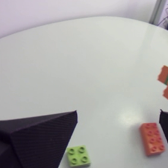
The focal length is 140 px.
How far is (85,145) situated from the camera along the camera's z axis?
0.215 meters

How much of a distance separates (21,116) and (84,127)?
129mm

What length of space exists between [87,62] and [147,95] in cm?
19.2

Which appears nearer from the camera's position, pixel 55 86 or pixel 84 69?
pixel 55 86

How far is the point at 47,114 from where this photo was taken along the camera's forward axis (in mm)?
257

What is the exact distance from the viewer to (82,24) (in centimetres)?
62.8

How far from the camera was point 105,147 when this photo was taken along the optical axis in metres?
0.214

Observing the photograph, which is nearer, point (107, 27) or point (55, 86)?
point (55, 86)

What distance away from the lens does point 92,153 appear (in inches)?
8.09

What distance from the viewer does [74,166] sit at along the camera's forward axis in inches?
6.85

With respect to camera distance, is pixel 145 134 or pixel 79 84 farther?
pixel 79 84

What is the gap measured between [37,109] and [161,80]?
0.248m

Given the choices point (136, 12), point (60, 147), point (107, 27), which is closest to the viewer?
point (60, 147)

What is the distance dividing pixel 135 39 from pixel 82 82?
15.35 inches

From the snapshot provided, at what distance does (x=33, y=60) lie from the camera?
379 millimetres

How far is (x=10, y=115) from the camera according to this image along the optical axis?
0.244 metres

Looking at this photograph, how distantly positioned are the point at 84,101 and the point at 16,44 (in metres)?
0.354

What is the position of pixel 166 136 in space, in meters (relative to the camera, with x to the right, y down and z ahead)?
(0.060, 0.041, 0.083)

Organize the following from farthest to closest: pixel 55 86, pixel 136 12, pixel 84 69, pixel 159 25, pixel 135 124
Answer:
pixel 159 25 → pixel 136 12 → pixel 84 69 → pixel 55 86 → pixel 135 124

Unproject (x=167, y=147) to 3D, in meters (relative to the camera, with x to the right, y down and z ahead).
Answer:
(0.154, 0.129, 0.205)

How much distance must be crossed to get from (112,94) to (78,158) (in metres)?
0.173

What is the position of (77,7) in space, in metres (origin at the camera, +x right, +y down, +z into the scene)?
(-0.057, -0.417, 0.664)

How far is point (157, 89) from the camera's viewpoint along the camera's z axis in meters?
0.329
